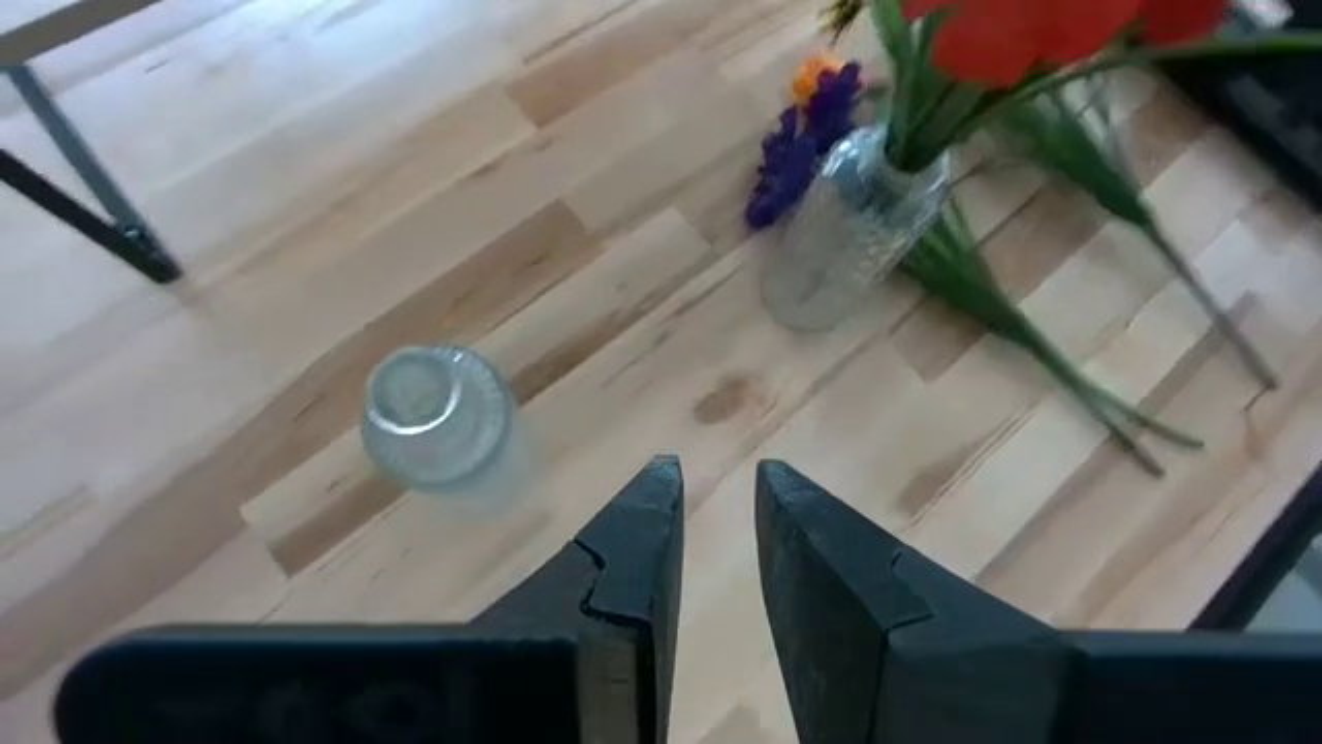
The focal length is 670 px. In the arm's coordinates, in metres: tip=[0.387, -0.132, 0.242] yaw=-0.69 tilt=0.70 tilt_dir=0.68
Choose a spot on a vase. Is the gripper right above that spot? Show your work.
Vase: pixel (870, 207)
Where the gripper would land: (611, 572)
Offset right in the image ≈ 0.096 m
Offset up in the image ≈ 0.140 m
Image right, in the arm's axes = (cos(yaw), sin(yaw)) = (cos(-0.69), sin(-0.69)) = (0.771, -0.637)
Image up, in the arm's axes = (-sin(yaw), cos(yaw)) = (0.637, 0.771)
Move = offset right × image right + offset up × image up = 0.096 × (0.771, -0.637) + 0.140 × (0.637, 0.771) = (0.163, 0.047) m
Goal = tip + move = (0.387, -0.132) + (0.163, 0.047) = (0.550, -0.085) m
Distance to move = √(0.163² + 0.047²) = 0.170 m
Lined up (within 0.02 m)? 0.170 ≥ 0.02, so no
